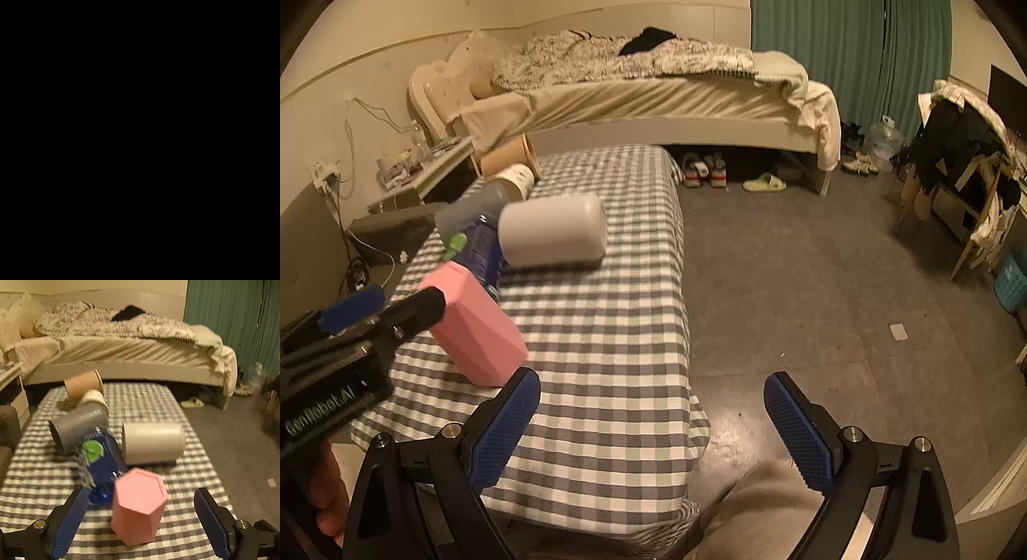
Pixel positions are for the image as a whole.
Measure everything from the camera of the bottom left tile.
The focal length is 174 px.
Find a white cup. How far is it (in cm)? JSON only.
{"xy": [152, 442], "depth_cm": 26.9}
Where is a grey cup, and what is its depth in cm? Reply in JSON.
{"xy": [79, 426], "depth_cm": 28.4}
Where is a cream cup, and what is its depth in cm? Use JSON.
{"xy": [95, 399], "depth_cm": 32.9}
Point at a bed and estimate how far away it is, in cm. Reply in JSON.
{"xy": [118, 347], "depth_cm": 110.4}
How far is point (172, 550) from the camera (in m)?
0.198
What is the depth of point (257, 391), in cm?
207.0
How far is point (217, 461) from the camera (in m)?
1.038
